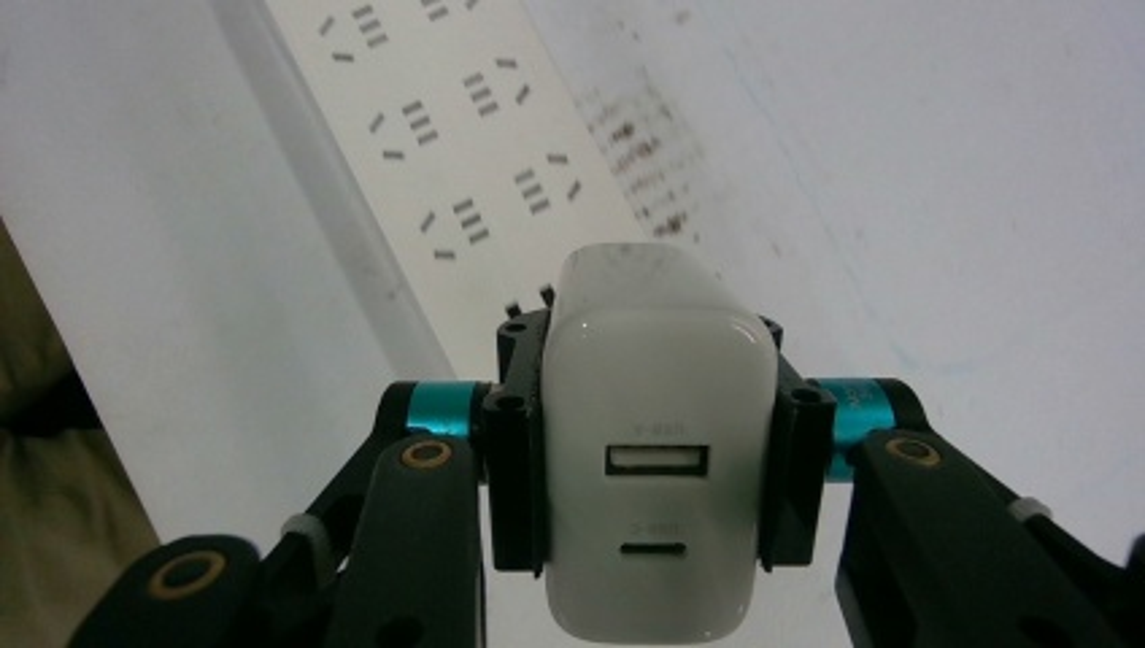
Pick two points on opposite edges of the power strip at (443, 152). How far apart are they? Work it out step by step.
Actual size ≈ 8.5 cm
Opposite edges: (362, 196), (565, 89)
Apparent size = sqrt((565 - 362)^2 + (196 - 89)^2) = 229 px
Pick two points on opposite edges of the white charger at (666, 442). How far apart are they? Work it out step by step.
Actual size ≈ 2.9 cm
Opposite edges: (546, 442), (765, 442)
Apparent size = 765 - 546 = 219 px
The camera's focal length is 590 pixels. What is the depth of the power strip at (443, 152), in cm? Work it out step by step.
Depth = focal length * actual size / apparent size = 590 * 8.5 / 229 = 21.9 cm
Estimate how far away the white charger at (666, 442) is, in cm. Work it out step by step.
Depth = focal length * actual size / apparent size = 590 * 2.9 / 219 = 7.8 cm
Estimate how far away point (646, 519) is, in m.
0.08
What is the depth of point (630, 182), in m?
0.25
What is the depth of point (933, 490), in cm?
6.4
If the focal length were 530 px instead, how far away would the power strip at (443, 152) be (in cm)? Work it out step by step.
Depth = focal length * actual size / apparent size = 530 * 8.5 / 229 = 19.7 cm
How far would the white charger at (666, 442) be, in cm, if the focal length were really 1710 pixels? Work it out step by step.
Depth = focal length * actual size / apparent size = 1710 * 2.9 / 219 = 22.6 cm
